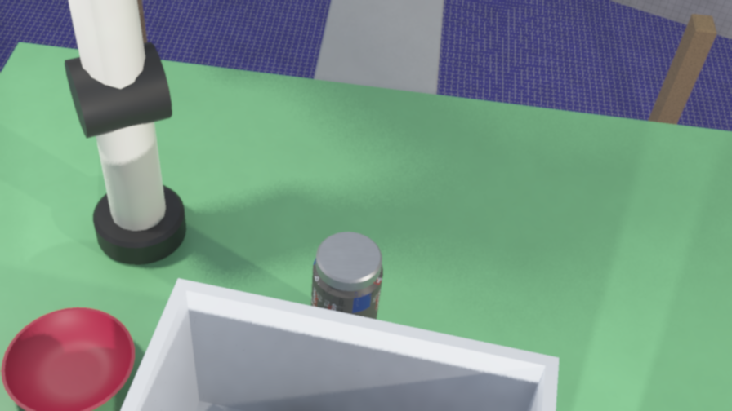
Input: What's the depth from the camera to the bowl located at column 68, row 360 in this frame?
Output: 84.4 cm
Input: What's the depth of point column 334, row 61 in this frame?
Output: 194.4 cm
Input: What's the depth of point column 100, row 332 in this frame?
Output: 85.8 cm
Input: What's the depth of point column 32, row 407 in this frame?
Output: 79.3 cm
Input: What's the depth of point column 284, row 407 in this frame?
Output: 80.5 cm
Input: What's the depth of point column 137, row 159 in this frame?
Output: 84.5 cm
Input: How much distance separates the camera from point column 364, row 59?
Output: 195.5 cm
